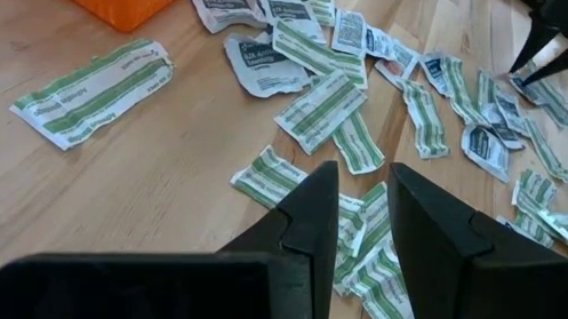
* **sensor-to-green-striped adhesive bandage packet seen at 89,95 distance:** 20.2cm
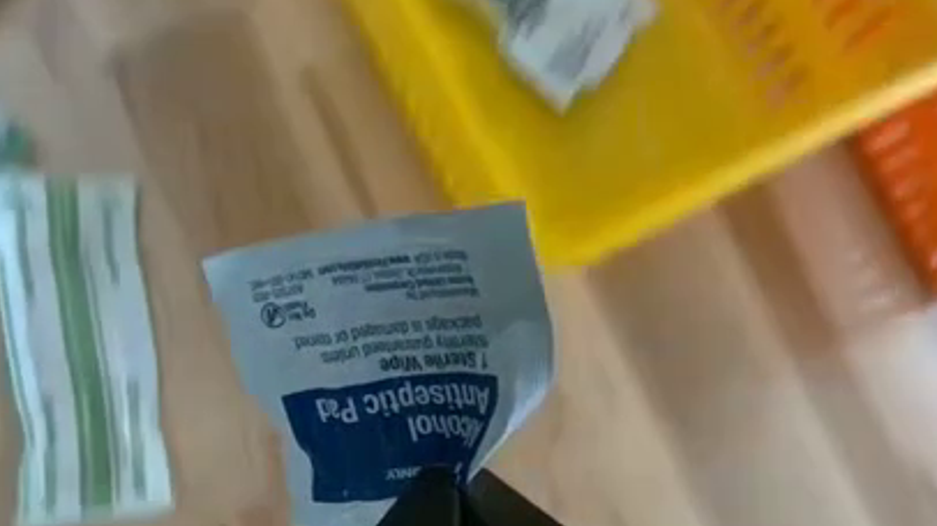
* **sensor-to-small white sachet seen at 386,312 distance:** 10.8cm
